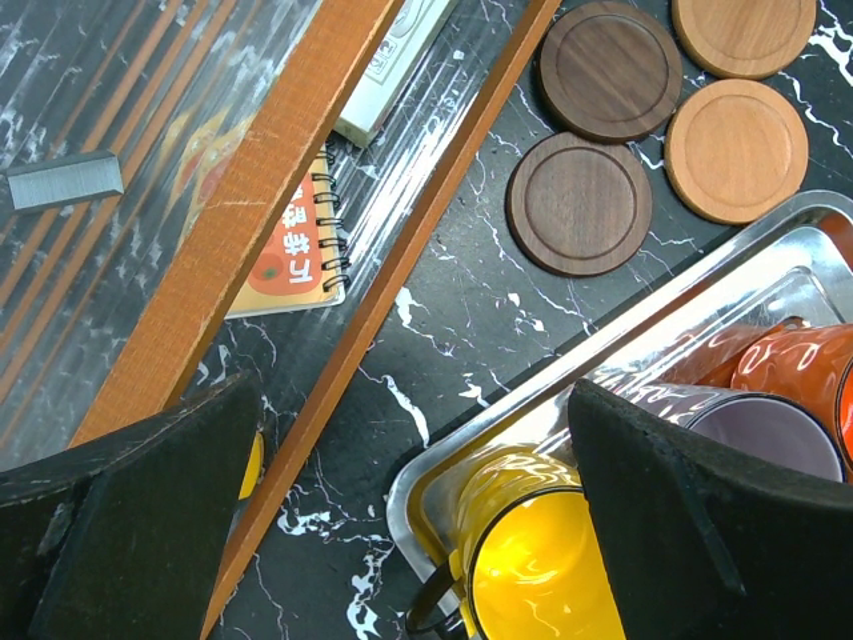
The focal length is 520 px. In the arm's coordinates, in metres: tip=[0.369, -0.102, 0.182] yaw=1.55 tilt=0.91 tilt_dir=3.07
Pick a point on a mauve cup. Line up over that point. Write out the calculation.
Mauve cup: at (763, 426)
Where the gripper would land: (396, 365)
Error right in the image ≈ 0.179 m
Error up in the image ≈ -0.025 m
Image right, in the arm's axes = (cos(yaw), sin(yaw)) = (cos(1.55), sin(1.55)) = (0.021, 1.000)
Image up, in the arm's axes = (-sin(yaw), cos(yaw)) = (-1.000, 0.021)
Move = error right × image right + error up × image up = 0.179 × (0.021, 1.000) + (-0.025) × (-1.000, 0.021) = (0.029, 0.178) m
Goal = tip + move = (0.369, -0.102) + (0.029, 0.178) = (0.398, 0.076) m
Length of the move = √(0.029² + 0.178²) = 0.180 m
Lined up before the move (within 0.02 m)? 0.180 ≥ 0.02, so no
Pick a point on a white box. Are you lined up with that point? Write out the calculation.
White box: at (413, 32)
Where the gripper would land: (396, 365)
Error right in the image ≈ 0.006 m
Error up in the image ≈ 0.179 m
Image right, in the arm's axes = (cos(yaw), sin(yaw)) = (cos(1.55), sin(1.55)) = (0.021, 1.000)
Image up, in the arm's axes = (-sin(yaw), cos(yaw)) = (-1.000, 0.021)
Move = error right × image right + error up × image up = 0.006 × (0.021, 1.000) + 0.179 × (-1.000, 0.021) = (-0.179, 0.010) m
Goal = tip + move = (0.369, -0.102) + (-0.179, 0.010) = (0.190, -0.092) m
Length of the move = √((-0.179)² + 0.010²) = 0.179 m
Lined up (within 0.02 m)? 0.179 ≥ 0.02, so no
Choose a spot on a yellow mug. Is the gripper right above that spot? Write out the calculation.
Yellow mug: at (525, 563)
Where the gripper would land: (396, 365)
Error right in the image ≈ 0.077 m
Error up in the image ≈ -0.116 m
Image right, in the arm's axes = (cos(yaw), sin(yaw)) = (cos(1.55), sin(1.55)) = (0.021, 1.000)
Image up, in the arm's axes = (-sin(yaw), cos(yaw)) = (-1.000, 0.021)
Move = error right × image right + error up × image up = 0.077 × (0.021, 1.000) + (-0.116) × (-1.000, 0.021) = (0.118, 0.075) m
Goal = tip + move = (0.369, -0.102) + (0.118, 0.075) = (0.487, -0.027) m
Length of the move = √(0.118² + 0.075²) = 0.140 m
Lined up (within 0.02 m)? 0.140 ≥ 0.02, so no
